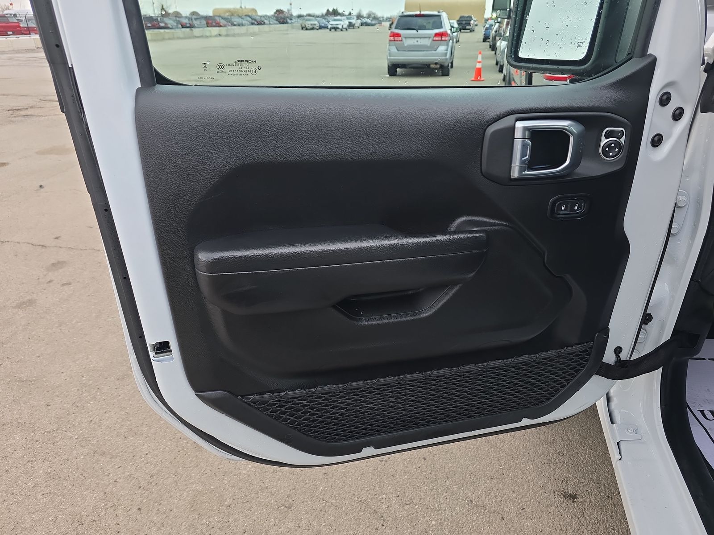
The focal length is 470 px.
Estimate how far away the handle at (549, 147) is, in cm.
71.5
